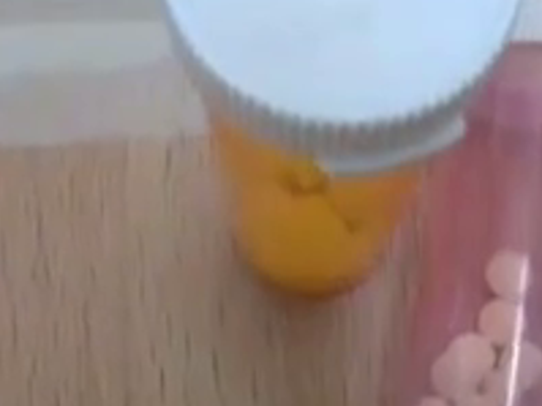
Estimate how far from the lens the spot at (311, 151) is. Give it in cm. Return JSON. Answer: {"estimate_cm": 6.4}
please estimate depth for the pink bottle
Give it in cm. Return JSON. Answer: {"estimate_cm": 9.9}
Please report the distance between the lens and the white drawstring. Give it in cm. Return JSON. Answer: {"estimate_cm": null}
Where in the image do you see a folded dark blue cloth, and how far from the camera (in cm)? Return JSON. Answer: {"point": null, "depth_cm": null}
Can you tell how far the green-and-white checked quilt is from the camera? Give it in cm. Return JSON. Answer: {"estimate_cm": null}
